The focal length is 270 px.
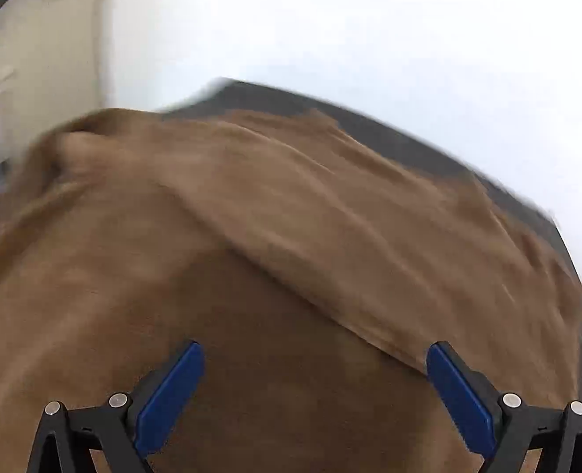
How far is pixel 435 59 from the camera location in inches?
14.05

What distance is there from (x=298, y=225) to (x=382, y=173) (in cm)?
13.4

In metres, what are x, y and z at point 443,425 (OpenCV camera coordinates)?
(0.080, 0.101, 0.102)

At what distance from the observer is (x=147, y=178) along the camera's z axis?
21.0 cm

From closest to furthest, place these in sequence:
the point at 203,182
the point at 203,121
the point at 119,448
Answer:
the point at 119,448
the point at 203,182
the point at 203,121

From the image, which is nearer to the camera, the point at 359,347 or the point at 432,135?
the point at 359,347

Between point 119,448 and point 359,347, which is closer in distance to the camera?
point 119,448

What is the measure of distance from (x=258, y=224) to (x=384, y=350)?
0.370 feet

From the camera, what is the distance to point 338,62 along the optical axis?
0.452 metres

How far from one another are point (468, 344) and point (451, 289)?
4.2cm

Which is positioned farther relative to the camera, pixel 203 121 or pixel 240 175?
pixel 203 121

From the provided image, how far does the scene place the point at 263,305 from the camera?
144 mm

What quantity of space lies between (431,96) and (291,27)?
314mm

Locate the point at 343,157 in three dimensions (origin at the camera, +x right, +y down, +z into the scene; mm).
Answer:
(55, -84, 278)

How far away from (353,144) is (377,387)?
10.19 inches

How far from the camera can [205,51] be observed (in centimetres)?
56.1

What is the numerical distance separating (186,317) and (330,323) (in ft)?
0.260

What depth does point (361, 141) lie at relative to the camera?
0.342 m

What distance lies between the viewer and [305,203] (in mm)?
204

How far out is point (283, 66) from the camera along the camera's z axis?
1.667ft

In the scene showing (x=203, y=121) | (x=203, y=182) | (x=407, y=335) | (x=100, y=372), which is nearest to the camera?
(x=100, y=372)

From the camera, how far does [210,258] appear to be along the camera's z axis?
16.2 centimetres

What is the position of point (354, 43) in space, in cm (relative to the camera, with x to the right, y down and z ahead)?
(11.0, -37.1, 41.4)
